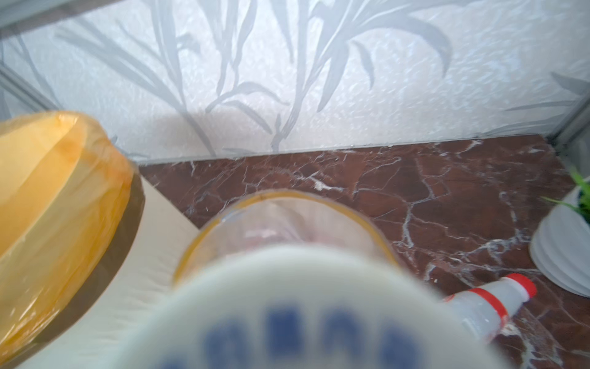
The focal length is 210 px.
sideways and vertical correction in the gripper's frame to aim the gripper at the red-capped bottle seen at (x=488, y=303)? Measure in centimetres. right by 25.0 centimetres, down by 15.0 centimetres
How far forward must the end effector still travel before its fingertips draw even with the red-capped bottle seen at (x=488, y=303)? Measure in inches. 4.3 inches
